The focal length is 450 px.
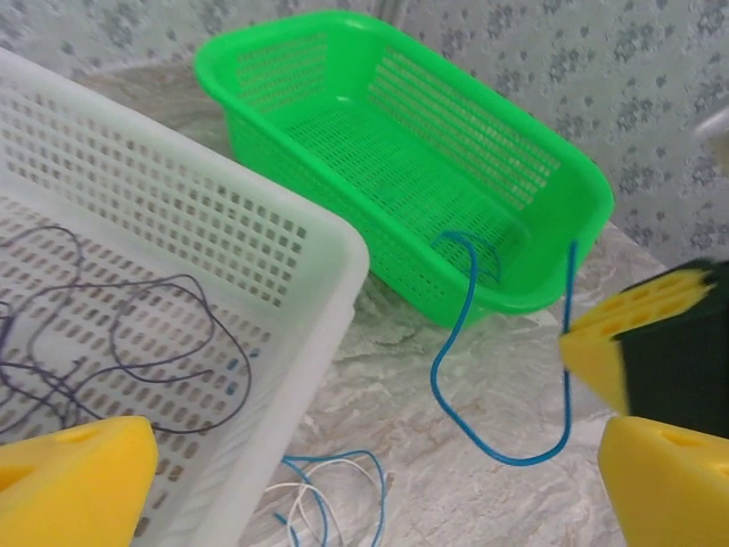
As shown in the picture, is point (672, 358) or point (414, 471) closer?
point (672, 358)

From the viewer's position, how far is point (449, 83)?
50.1cm

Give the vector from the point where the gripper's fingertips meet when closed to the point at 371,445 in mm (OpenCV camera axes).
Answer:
(0, 89, 230)

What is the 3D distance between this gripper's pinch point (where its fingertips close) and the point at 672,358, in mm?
128

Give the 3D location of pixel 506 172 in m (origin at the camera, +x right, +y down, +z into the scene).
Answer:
(0.155, -0.115, 0.507)

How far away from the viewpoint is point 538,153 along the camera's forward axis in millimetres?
480

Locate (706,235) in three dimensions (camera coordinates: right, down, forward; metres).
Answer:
(0.438, -0.051, 0.575)

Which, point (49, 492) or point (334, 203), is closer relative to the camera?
point (49, 492)

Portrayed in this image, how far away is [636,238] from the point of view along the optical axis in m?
0.640

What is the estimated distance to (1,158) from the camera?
349mm

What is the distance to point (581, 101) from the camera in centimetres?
61.3

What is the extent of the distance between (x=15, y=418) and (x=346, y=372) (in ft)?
0.700

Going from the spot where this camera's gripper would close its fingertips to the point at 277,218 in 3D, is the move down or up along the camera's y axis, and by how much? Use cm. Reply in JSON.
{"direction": "up", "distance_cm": 7.4}

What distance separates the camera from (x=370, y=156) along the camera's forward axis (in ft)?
1.683

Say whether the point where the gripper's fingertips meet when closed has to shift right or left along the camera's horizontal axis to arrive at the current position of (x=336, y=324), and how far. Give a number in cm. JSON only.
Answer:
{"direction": "left", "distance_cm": 2.0}

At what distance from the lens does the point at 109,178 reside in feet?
1.084

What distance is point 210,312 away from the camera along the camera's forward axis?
0.340 metres

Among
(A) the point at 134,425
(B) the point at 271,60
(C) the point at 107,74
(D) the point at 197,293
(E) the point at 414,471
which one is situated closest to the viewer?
(A) the point at 134,425

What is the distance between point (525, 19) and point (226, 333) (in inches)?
23.03

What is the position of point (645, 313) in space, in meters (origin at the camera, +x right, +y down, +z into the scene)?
(0.110, 0.016, 0.178)

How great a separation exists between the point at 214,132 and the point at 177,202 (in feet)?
0.589

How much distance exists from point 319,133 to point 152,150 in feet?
0.786

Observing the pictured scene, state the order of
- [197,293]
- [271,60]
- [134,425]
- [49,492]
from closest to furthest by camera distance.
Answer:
[49,492] < [134,425] < [197,293] < [271,60]

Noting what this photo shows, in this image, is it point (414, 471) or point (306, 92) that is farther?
point (306, 92)

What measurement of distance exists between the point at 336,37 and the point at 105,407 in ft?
1.442

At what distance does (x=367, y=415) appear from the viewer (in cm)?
33.6

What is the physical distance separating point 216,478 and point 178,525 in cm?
4.0
